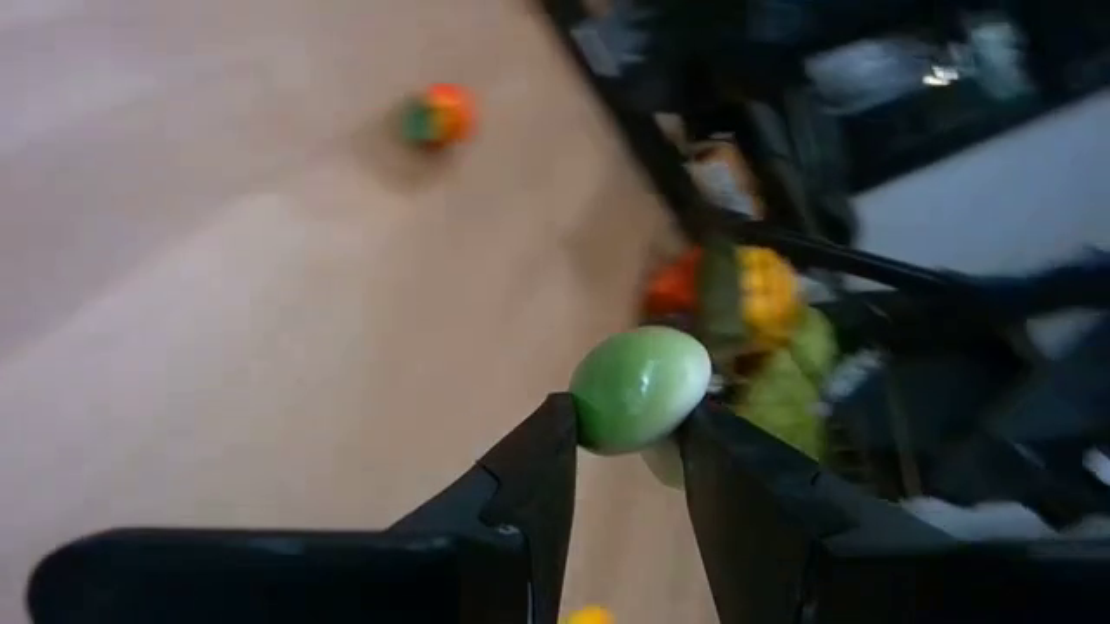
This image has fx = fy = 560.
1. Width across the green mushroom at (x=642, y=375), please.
0.026 m
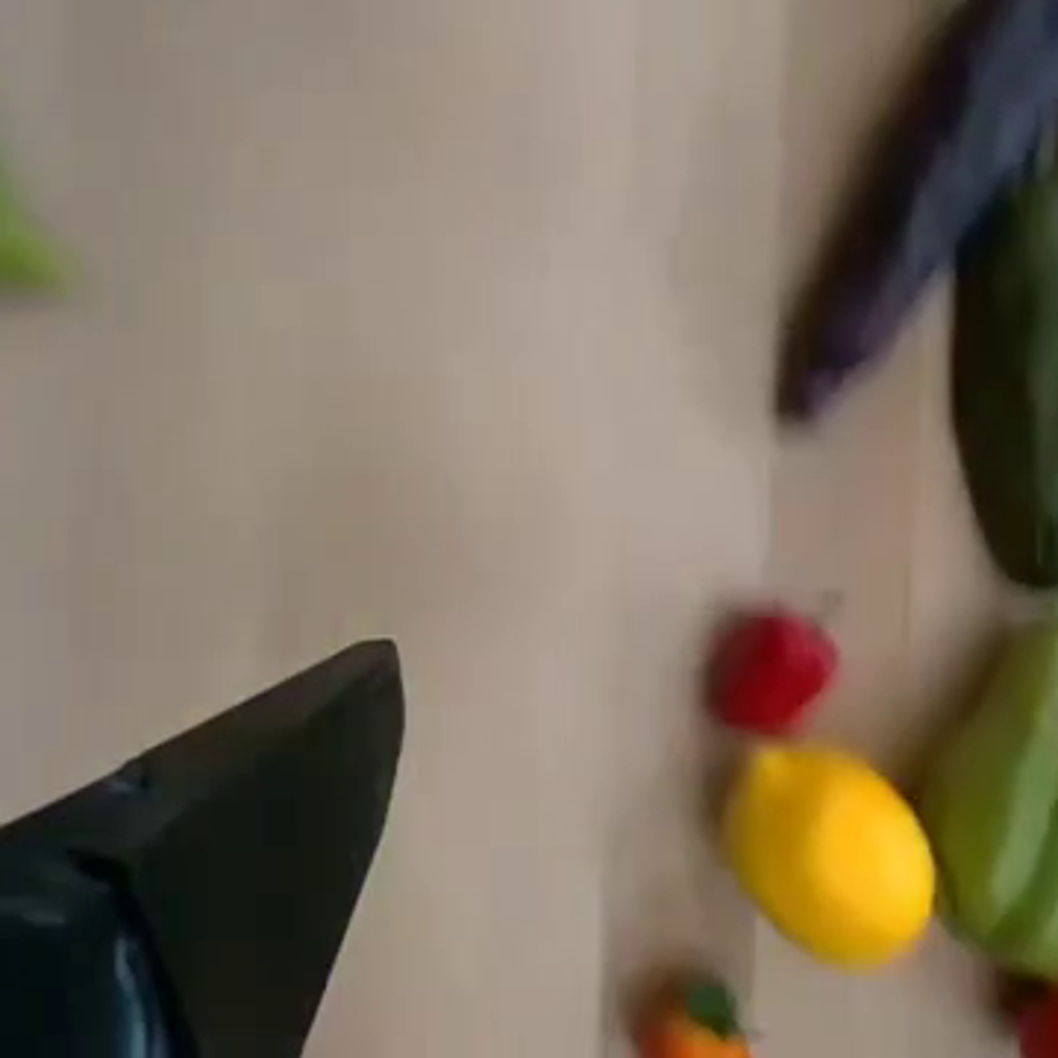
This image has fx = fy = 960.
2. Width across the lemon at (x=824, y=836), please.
0.065 m
